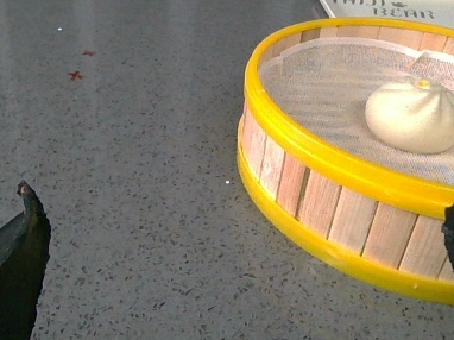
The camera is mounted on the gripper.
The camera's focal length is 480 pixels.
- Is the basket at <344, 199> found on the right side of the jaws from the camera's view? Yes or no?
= Yes
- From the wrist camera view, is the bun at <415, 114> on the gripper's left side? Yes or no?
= No
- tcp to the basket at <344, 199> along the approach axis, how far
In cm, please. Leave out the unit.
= 10.2
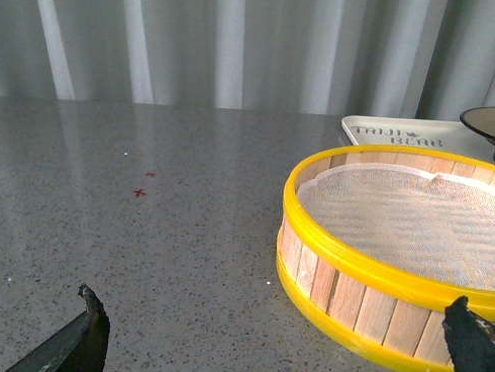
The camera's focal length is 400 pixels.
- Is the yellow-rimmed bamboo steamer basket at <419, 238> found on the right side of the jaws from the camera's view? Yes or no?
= Yes
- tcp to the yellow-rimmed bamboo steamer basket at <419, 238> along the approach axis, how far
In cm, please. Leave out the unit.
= 19.6
